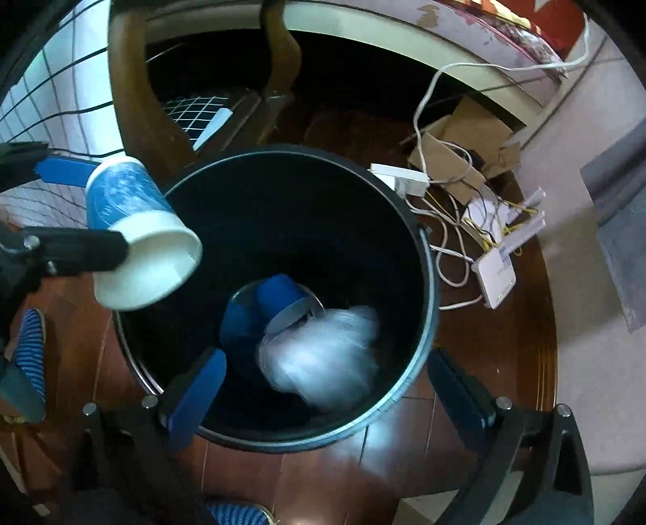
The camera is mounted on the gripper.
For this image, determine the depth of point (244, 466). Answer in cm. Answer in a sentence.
The estimated depth of point (244, 466) from the camera is 28.7cm.
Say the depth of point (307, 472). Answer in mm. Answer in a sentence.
Seen from the camera, point (307, 472) lies at a depth of 300mm.
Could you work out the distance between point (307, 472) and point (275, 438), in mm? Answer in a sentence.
The 3D distance between point (307, 472) and point (275, 438) comes to 286mm.
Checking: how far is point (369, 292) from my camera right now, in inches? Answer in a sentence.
The z-distance from the camera to point (369, 292) is 10.6in.
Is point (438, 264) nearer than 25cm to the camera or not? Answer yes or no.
no
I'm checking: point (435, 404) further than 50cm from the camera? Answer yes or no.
no
